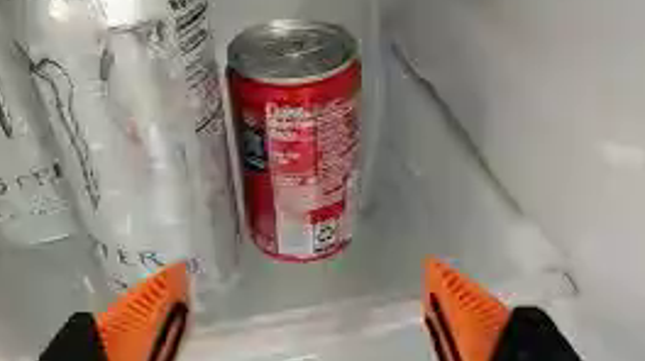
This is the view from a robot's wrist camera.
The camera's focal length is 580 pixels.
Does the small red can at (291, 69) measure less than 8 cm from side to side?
Yes

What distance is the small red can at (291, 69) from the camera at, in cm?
23.2

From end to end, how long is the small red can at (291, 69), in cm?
11.1

